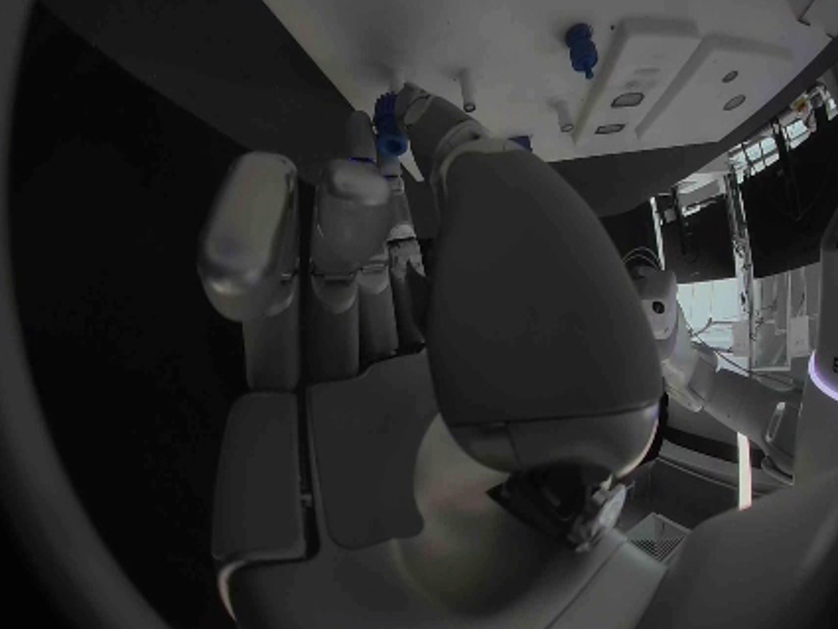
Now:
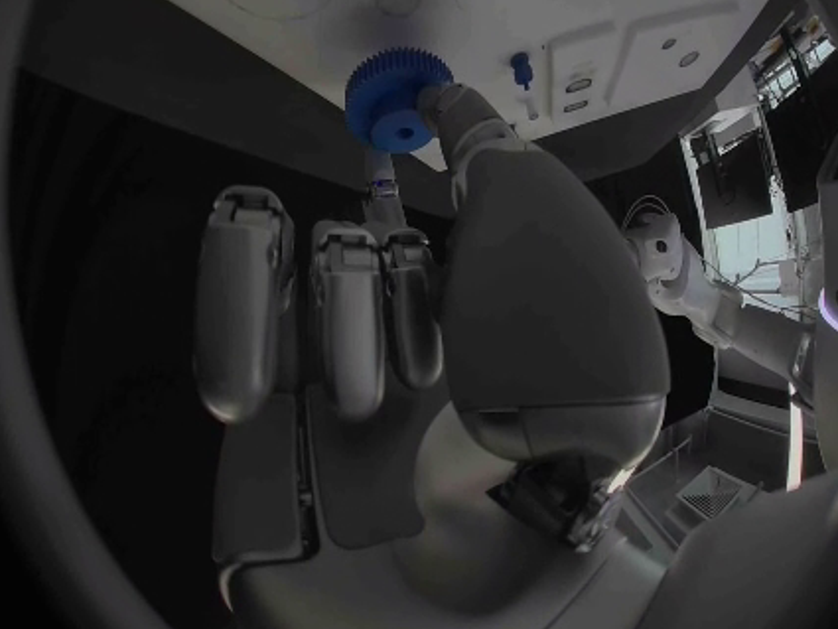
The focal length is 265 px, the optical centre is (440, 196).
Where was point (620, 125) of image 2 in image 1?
[630, 165]
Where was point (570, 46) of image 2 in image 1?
[648, 37]
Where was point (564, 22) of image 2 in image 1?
[650, 1]
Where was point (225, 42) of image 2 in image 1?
out of view
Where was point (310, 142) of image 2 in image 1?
[252, 99]
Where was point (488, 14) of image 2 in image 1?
out of view
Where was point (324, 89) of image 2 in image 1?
out of view
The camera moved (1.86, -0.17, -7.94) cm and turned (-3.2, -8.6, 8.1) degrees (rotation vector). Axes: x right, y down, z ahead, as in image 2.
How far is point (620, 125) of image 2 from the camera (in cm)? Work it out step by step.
Match in image 1: (630, 165)
Lens distortion: too large to triangulate
Depth: about 32.9 cm
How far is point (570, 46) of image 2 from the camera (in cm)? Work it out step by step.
Match in image 1: (648, 37)
Lens distortion: too large to triangulate
Depth: about 16.0 cm
